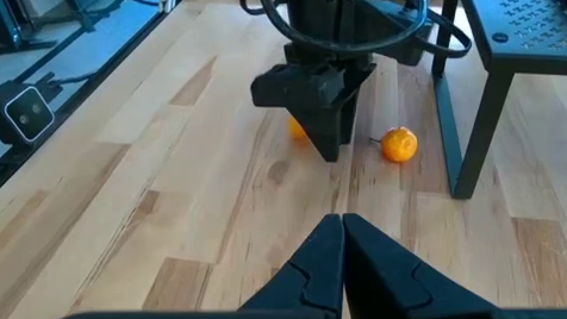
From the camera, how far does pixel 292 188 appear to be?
0.339m

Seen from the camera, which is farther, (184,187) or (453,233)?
(184,187)

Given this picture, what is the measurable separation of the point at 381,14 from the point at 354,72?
2.32 inches

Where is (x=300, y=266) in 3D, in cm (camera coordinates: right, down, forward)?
(0.3, 2.0, 7.3)

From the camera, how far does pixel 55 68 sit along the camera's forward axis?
223.8cm

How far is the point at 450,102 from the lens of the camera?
40.9 centimetres

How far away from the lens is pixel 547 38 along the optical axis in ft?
0.763

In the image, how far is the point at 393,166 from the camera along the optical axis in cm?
34.9

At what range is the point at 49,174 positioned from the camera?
376mm

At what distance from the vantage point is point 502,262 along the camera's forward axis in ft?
0.884

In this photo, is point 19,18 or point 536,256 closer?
point 536,256

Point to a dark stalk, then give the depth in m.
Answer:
[375,141], 0.375 m

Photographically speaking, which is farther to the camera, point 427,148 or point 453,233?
point 427,148

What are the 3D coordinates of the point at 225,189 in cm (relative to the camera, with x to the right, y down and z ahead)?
(-5.0, 2.7, 34.4)

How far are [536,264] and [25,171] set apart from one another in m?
0.446

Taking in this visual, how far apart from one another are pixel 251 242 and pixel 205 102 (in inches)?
7.94

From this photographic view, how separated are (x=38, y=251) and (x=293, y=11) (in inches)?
10.59

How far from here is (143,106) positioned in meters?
0.447
